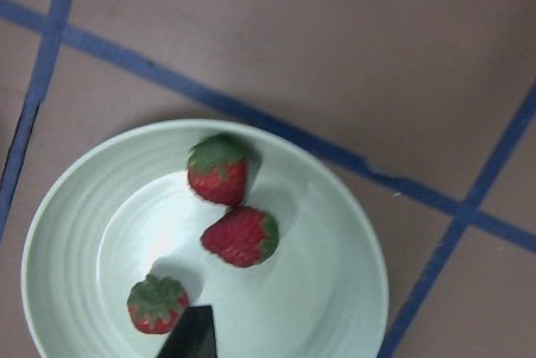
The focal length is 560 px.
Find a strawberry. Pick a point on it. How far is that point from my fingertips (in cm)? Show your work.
Where the fingertips would meet: pixel (381, 314), depth ~ 15.9 cm
Strawberry: pixel (245, 237), depth ~ 28.4 cm
Ahead = object depth - fingertip depth = 28.4 - 15.9 = 12.5 cm
Right of the fingertips ~ -6.1 cm
Down from the fingertips ~ -0.9 cm
Distance = sqrt(ahead**2 + right**2 + down**2) = sqrt(12.5**2 + (-6.1)**2 + (-0.9)**2) = 13.9 cm
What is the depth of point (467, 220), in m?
0.309
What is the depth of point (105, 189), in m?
0.291
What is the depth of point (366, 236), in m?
0.285
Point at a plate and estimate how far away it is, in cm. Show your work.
Location: (301, 316)
Edges: (35, 215), (381, 343)
Size in the image = sqrt((381 - 35)**2 + (343 - 215)**2) = 369 px
Real size ~ 19.3 cm
Depth = focal length * real size / size in the image = 560 * 19.3 / 369 = 29.3 cm
